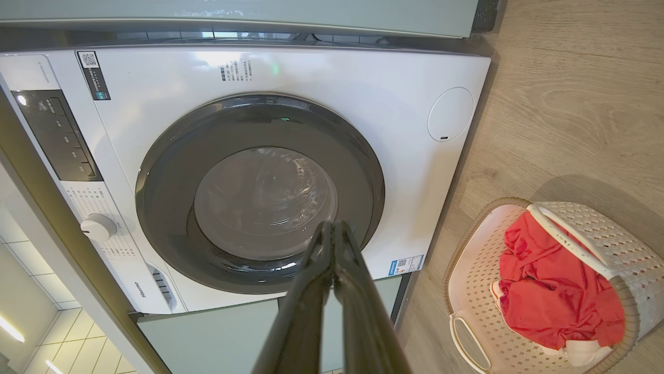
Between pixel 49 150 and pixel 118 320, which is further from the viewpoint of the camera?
pixel 118 320

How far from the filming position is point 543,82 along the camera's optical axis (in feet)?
1.423

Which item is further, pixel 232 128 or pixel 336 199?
pixel 336 199

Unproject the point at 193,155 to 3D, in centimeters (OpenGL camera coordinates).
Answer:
(-23.2, 5.2, -43.5)

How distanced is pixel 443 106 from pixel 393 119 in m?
0.113

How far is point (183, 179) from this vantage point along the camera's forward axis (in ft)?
1.507

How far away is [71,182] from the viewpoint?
0.439 m

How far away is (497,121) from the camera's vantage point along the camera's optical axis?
53.2 centimetres

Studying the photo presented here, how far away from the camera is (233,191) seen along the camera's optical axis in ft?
1.729

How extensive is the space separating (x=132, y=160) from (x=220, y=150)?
0.508 feet

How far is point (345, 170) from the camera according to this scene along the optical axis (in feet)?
1.685

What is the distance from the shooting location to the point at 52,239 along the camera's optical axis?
0.447m

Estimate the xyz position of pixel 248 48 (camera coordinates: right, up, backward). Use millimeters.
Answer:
(-129, 216, -402)

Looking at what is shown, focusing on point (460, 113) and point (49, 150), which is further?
point (460, 113)

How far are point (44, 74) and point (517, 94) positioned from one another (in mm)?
802

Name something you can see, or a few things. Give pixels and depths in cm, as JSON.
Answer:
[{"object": "white front-loading washing machine", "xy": [311, 72], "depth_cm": 43.7}]

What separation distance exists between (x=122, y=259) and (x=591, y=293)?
827mm

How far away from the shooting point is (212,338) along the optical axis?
0.741 meters
